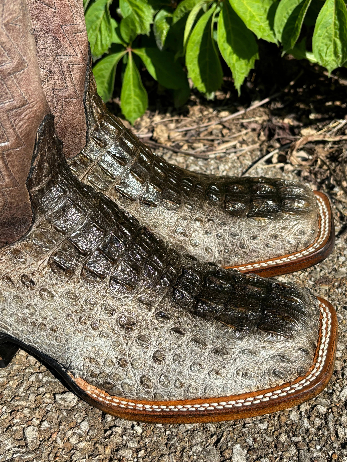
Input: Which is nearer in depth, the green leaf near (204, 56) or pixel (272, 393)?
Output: I'd say pixel (272, 393).
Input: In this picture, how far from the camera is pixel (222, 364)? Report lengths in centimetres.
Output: About 38.5 centimetres from the camera.
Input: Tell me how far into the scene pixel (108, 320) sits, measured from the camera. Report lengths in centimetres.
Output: Somewhere near 38.5 centimetres.
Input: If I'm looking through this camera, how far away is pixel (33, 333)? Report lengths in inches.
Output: 15.3 inches.
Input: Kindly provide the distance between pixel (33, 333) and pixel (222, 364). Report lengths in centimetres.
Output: I get 10.9 centimetres.
